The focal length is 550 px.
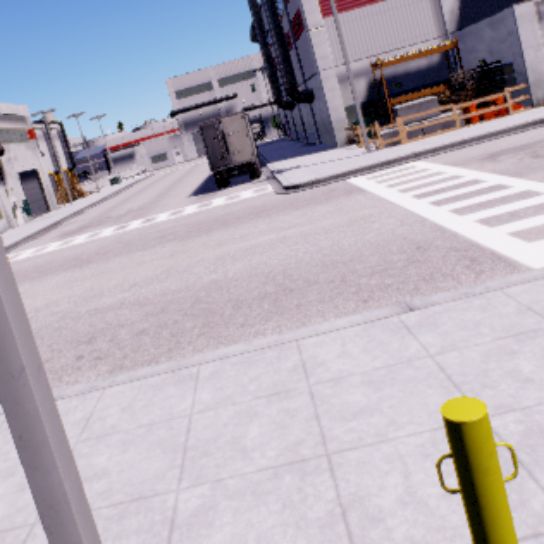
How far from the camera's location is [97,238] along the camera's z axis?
24.7 metres

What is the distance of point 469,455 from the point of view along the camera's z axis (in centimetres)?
287

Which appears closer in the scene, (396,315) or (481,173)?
(396,315)

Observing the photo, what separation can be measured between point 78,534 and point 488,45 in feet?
105

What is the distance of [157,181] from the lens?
191 feet

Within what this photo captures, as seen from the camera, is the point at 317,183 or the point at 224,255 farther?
the point at 317,183

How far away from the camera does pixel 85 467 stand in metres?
5.60

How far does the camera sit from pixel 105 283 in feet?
48.9

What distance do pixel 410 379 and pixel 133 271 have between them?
11.2 metres

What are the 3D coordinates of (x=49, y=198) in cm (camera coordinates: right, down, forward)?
(-2293, -758, 5398)

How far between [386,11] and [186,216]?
19.1 m

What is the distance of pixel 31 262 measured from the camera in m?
22.7

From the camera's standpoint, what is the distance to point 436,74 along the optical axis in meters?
33.7

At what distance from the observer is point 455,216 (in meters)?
12.4

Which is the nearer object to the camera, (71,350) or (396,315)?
(396,315)

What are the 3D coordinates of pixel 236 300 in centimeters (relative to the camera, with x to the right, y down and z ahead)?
(-71, 48, 1048)

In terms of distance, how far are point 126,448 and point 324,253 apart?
719cm

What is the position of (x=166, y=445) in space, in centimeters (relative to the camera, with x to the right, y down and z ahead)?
(-108, 168, 564)

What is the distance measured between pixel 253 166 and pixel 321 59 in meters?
8.15

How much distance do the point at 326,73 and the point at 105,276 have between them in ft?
74.6

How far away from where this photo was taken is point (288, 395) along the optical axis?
6016mm

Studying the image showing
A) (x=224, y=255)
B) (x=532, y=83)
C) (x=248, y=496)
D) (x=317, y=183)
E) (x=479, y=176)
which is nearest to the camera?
(x=248, y=496)

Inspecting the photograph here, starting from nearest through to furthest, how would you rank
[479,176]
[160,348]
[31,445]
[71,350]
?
[31,445] → [160,348] → [71,350] → [479,176]
